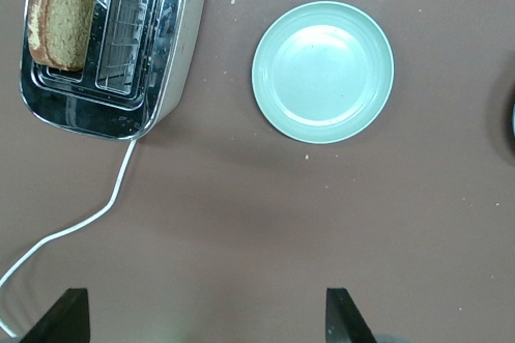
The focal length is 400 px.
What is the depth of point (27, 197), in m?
0.644
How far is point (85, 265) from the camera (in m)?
0.672
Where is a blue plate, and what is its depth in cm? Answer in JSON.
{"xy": [324, 66], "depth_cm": 57.6}
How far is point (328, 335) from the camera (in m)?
0.146
